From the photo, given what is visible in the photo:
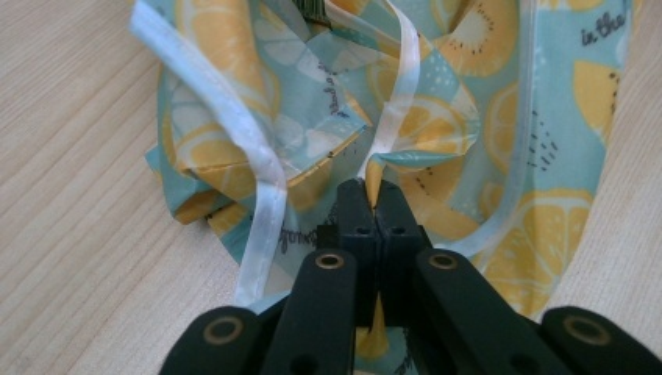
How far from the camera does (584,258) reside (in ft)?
0.441

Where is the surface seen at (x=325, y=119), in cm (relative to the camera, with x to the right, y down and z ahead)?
(-0.2, -2.3, 11.4)

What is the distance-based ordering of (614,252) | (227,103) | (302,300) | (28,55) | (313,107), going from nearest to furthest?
1. (302,300)
2. (227,103)
3. (313,107)
4. (614,252)
5. (28,55)

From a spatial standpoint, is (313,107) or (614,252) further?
(614,252)

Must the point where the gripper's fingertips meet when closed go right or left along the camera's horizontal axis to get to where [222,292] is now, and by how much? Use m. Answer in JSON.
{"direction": "left", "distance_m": 0.051}

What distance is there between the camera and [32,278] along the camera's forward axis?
0.129 m

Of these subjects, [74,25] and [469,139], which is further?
[74,25]

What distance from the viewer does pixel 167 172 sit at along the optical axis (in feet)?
0.343

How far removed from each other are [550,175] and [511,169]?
0.011 metres

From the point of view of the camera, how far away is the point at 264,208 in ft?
0.310

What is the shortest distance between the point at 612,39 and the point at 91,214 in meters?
0.193

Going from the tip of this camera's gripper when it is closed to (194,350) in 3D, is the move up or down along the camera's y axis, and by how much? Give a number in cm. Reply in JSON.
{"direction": "down", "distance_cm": 1.8}

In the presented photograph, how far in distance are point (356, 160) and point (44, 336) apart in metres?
0.131

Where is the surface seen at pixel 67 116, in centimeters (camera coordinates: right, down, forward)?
(-11.8, -3.2, 15.0)

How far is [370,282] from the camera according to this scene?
0.081 m

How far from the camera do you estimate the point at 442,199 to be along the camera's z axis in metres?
0.123

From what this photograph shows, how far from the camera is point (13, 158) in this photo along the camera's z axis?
0.144 m

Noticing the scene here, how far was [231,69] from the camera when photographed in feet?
0.298

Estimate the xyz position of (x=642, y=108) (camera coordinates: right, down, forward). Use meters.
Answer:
(0.143, -0.036, 0.155)

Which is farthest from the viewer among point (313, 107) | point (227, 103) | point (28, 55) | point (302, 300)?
point (28, 55)

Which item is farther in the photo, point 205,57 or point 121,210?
point 121,210

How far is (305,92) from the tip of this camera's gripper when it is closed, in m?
0.044

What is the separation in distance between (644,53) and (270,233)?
0.198 metres

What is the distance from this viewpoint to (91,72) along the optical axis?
6.17 inches

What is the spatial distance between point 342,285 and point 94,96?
0.504ft

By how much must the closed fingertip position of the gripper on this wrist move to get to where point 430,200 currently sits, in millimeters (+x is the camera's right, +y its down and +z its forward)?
(27, -3, 11)

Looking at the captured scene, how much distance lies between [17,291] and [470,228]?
0.169 metres
